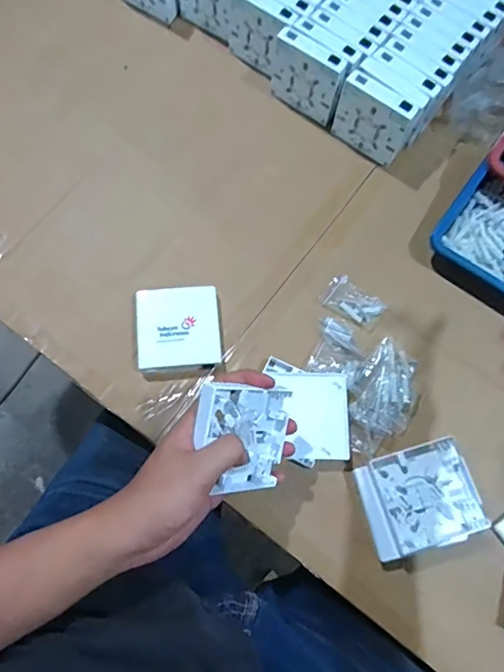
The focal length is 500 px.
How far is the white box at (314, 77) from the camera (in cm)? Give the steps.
Opposite edges: (272, 55), (339, 93)
True size ≈ 9.2 cm
Apparent size = √((339 - 272)² + (93 - 55)²) = 77 px
Depth = focal length · true size / apparent size = 500 · 9.2 / 77 = 59.7 cm
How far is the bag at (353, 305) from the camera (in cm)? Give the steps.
Opposite edges: (327, 285), (377, 320)
True size ≈ 6.7 cm
Apparent size = √((377 - 327)² + (320 - 285)²) = 61 px
Depth = focal length · true size / apparent size = 500 · 6.7 / 61 = 54.9 cm
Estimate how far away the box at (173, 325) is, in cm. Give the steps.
Opposite edges: (178, 287), (178, 372)
True size ≈ 9.0 cm
Apparent size = 372 - 287 = 85 px
Depth = focal length · true size / apparent size = 500 · 9.0 / 85 = 52.9 cm
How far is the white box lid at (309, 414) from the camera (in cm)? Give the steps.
Opposite edges: (310, 372), (310, 460)
True size ≈ 8.8 cm
Apparent size = 460 - 372 = 88 px
Depth = focal length · true size / apparent size = 500 · 8.8 / 88 = 50.0 cm
